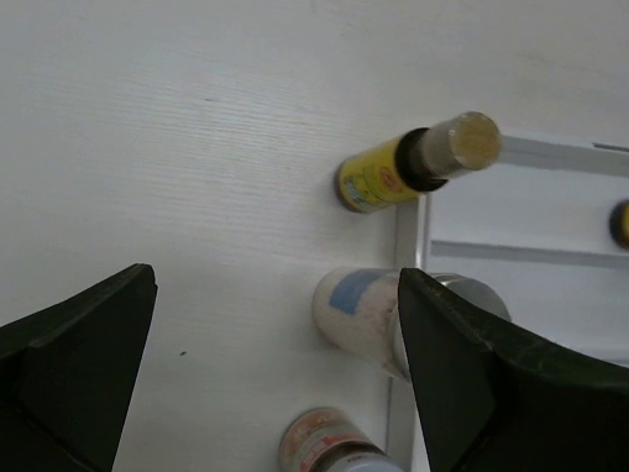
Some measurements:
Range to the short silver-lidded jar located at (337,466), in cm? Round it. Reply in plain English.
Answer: From the lens, the short silver-lidded jar located at (337,466) is about 27 centimetres away.
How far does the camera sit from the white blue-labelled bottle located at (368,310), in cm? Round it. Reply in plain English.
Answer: From the look of it, the white blue-labelled bottle located at (368,310) is 26 centimetres from the camera.
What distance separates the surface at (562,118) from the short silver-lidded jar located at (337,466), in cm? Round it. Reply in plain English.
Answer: Taking depth into account, the surface at (562,118) and the short silver-lidded jar located at (337,466) are 34 centimetres apart.
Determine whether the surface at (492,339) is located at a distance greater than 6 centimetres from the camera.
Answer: yep
